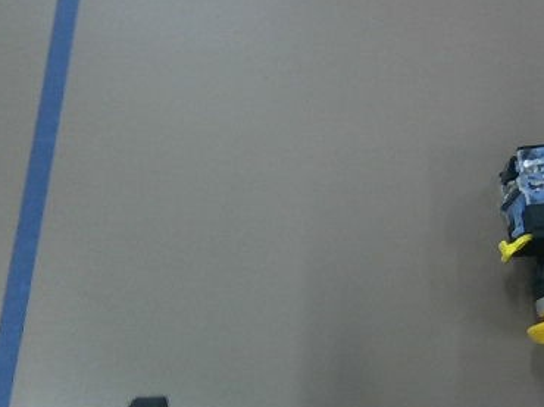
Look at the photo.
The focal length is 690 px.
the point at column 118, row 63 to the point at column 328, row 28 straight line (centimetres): 9.5
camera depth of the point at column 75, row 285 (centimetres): 28.7
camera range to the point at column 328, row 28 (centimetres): 31.7
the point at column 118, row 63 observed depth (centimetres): 31.5
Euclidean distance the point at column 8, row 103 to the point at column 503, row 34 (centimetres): 22.3
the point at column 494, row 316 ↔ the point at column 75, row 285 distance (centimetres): 17.3
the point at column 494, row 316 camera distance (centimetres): 27.7
